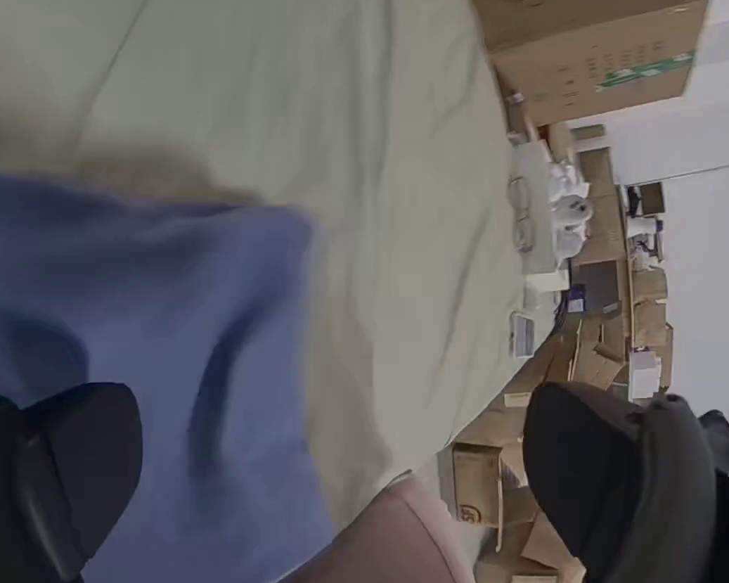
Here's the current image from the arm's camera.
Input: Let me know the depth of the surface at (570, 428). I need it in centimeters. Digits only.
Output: 8.0
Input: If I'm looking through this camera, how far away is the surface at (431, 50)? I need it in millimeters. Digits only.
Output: 412
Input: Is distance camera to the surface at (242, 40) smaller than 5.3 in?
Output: No.
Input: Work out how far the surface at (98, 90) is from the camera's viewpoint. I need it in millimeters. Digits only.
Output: 133
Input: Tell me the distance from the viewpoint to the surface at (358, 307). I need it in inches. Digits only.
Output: 10.8
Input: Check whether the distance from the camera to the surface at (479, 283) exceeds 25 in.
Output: No.
